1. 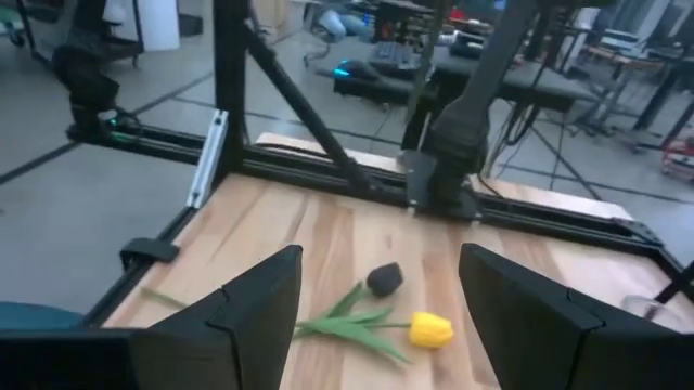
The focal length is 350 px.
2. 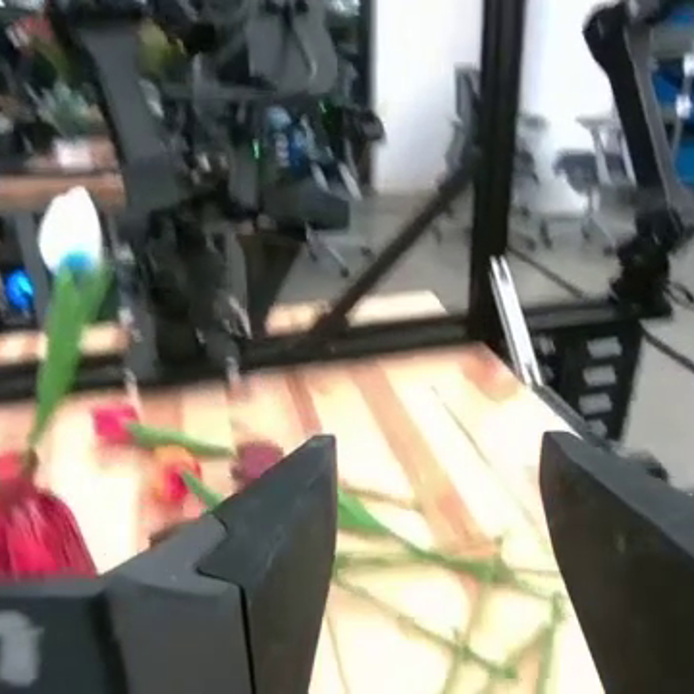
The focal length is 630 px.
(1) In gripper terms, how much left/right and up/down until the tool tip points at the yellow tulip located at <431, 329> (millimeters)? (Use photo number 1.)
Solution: 73 millimetres to the right; 195 millimetres down.
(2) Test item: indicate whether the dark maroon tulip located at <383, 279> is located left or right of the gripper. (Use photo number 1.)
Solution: Right.
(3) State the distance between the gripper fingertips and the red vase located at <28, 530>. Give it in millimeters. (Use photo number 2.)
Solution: Approximately 357 millimetres.
